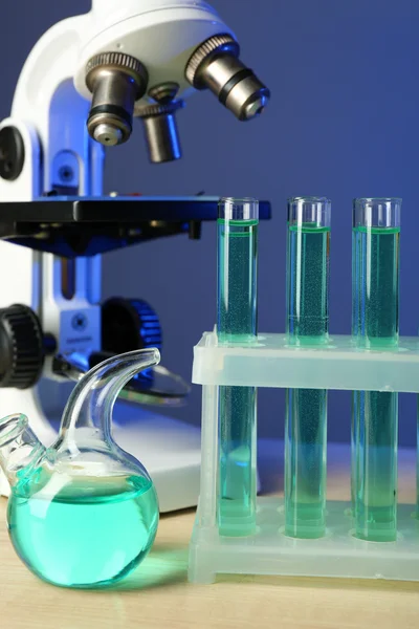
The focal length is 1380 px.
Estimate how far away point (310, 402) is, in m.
0.61
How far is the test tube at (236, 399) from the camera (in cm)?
61.7
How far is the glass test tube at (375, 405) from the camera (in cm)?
61.2
